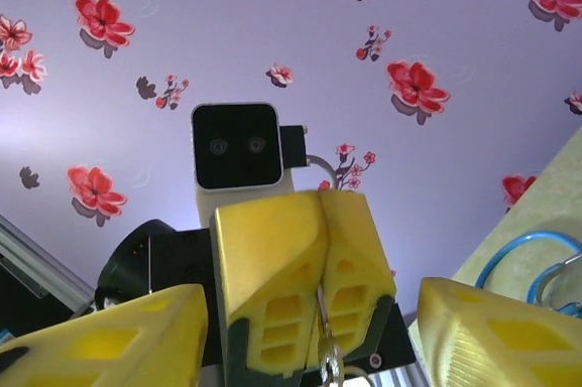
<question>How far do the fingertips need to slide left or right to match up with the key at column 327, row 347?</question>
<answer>5 mm right</answer>
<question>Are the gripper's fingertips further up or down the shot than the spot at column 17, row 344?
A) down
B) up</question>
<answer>B) up</answer>
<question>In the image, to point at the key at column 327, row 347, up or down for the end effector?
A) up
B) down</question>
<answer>B) down</answer>
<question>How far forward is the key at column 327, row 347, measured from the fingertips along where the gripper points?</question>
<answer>9 mm</answer>
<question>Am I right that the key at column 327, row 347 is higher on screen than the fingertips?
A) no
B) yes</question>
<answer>A) no</answer>
